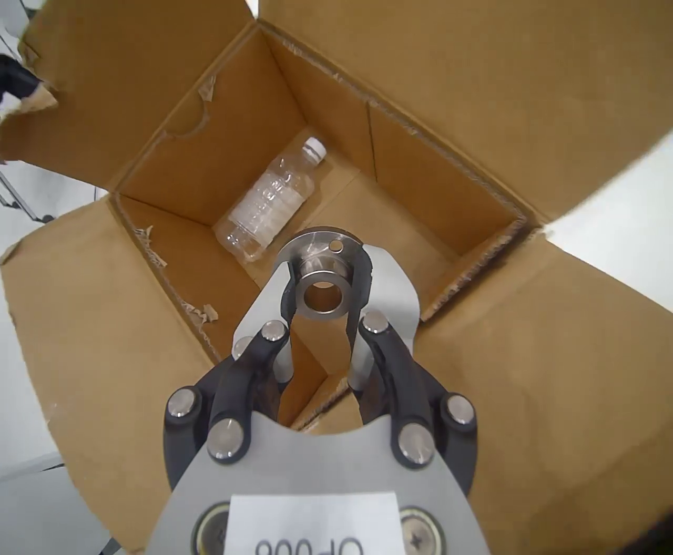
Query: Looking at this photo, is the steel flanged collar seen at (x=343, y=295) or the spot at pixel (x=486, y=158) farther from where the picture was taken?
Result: spot at pixel (x=486, y=158)
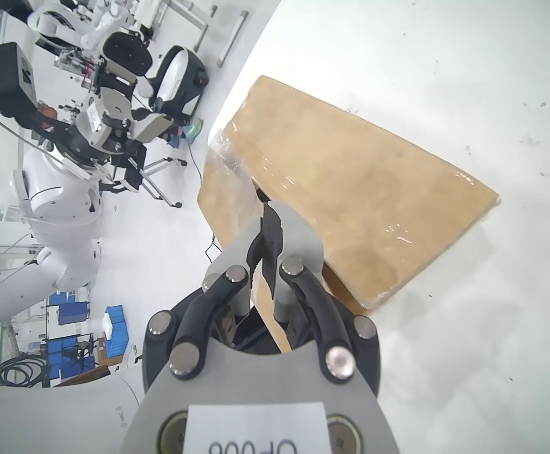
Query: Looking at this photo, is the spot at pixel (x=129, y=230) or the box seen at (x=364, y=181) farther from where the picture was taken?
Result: spot at pixel (x=129, y=230)
